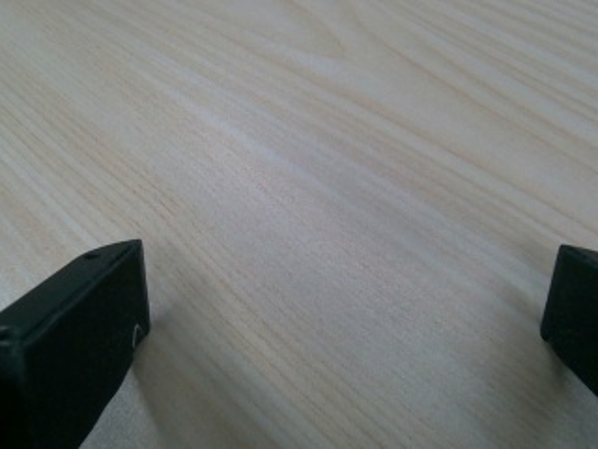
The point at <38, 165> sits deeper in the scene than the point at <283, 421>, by 3.2 cm.
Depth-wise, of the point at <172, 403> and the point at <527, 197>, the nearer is the point at <172, 403>.
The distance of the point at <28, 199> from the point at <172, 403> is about 7.2 cm.
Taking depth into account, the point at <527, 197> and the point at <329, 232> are 5.7 cm apart.
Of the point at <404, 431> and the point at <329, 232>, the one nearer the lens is the point at <404, 431>.
